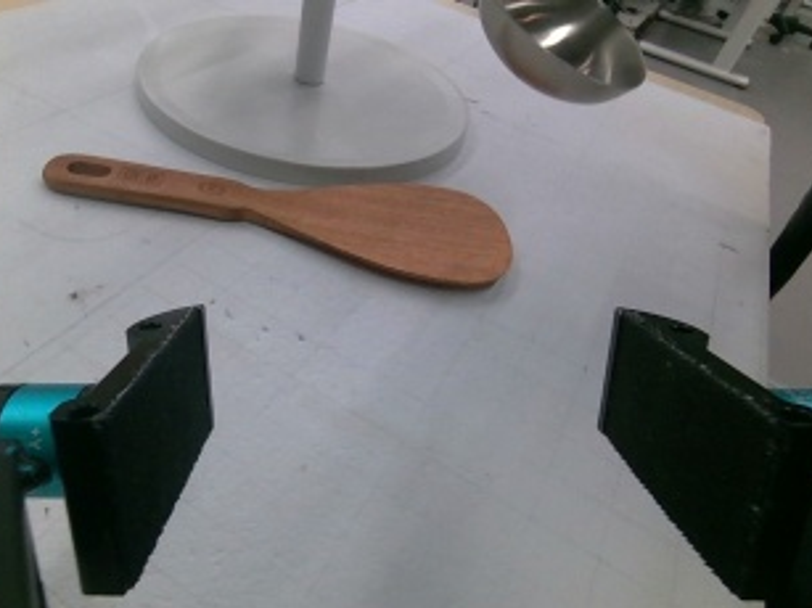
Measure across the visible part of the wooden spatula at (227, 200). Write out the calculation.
Real size ≈ 22.0 cm
Edges: (46, 170), (508, 247)
Size in pixels = √((508 - 46)² + (247 - 170)²) = 468 px
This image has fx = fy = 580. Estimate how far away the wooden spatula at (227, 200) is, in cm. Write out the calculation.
Depth = focal length · real size / size in pixels = 580 · 22.0 / 468 = 27.3 cm
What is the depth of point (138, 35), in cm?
39.5
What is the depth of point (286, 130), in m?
0.317
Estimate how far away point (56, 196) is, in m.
0.263
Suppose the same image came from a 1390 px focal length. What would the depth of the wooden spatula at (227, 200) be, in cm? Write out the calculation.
Depth = focal length · real size / size in pixels = 1390 · 22.0 / 468 = 65.3 cm
